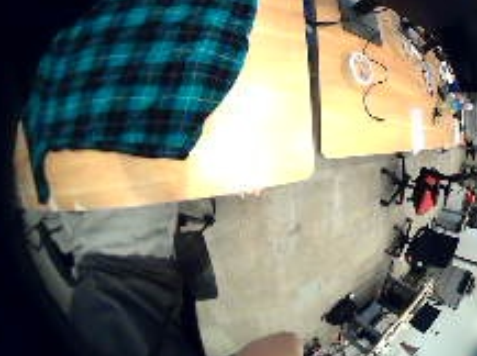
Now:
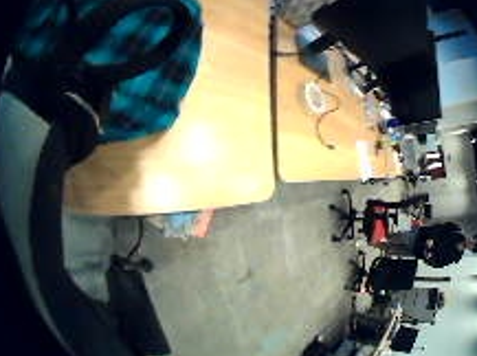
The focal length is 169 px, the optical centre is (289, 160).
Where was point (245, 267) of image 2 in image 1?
[295, 221]
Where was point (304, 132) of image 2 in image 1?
[349, 107]
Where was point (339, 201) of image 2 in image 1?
[393, 165]
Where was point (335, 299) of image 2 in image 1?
[374, 261]
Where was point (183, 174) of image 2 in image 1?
[233, 164]
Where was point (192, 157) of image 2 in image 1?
[239, 149]
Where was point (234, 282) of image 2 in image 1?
[284, 234]
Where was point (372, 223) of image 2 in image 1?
[422, 192]
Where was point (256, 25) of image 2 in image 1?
[287, 1]
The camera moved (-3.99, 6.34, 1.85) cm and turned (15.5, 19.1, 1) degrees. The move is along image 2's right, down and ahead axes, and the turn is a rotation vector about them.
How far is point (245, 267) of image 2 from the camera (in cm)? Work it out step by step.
In image 1: (295, 221)
Lens distortion: too large to triangulate
Depth ≈ 103.1 cm
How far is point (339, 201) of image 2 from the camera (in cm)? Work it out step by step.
In image 1: (393, 165)
Lens distortion: too large to triangulate
Depth ≈ 207.0 cm
